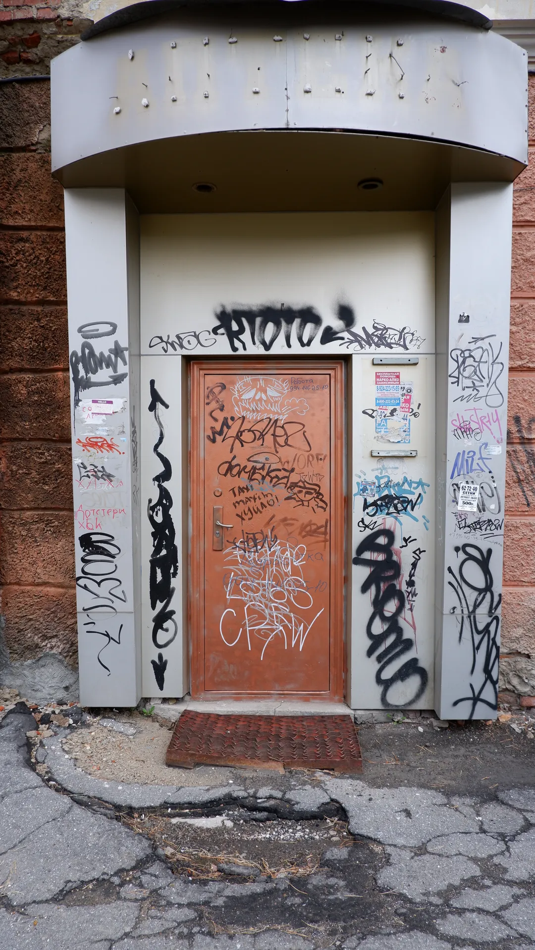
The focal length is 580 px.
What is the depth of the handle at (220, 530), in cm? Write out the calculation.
Edge pixels: (222, 506), (221, 550)
Physical span ≈ 27.4 cm
Apparent span = √((222 − 221)² + (550 − 506)²) = 44 px
Depth = focal length × physical span / apparent span = 580 × 27.4 / 44 = 361.2 cm
